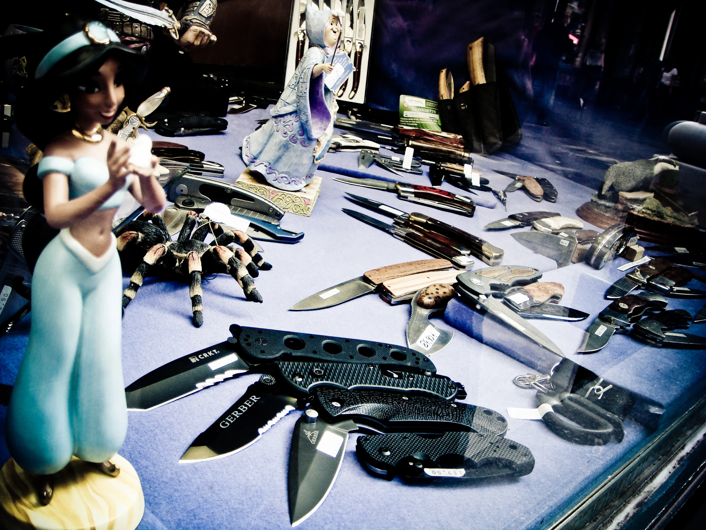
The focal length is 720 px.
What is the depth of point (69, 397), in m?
0.31
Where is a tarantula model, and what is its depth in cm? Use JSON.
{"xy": [187, 256], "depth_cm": 50.4}
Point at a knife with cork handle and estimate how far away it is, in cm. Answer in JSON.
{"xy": [374, 283], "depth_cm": 59.1}
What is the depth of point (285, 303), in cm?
53.9
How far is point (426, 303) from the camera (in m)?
0.56
